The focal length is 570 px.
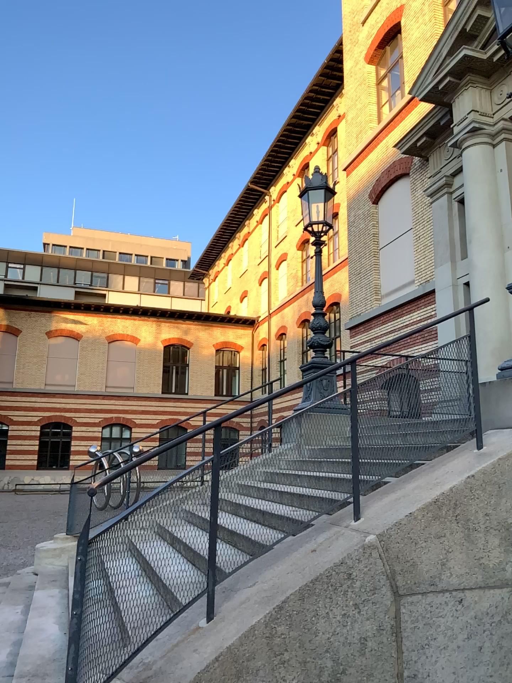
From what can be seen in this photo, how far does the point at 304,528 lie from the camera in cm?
340

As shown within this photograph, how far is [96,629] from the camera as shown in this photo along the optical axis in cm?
233

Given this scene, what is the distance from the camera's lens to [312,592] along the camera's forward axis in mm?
2906

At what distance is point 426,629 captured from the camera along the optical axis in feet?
10.3

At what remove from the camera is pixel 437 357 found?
3936 millimetres

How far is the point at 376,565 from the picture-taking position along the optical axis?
10.2ft

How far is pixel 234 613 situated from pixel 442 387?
206 centimetres

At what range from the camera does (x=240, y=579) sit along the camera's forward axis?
314 cm

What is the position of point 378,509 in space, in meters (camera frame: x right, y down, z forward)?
(0.74, 1.05, 3.38)

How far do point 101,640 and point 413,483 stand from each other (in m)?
2.08

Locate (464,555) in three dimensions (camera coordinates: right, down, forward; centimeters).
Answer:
(123, 129, 332)

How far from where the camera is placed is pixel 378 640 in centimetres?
302

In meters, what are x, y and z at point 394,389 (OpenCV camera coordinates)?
(0.92, 0.37, 3.74)

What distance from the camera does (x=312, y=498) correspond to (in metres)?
3.31
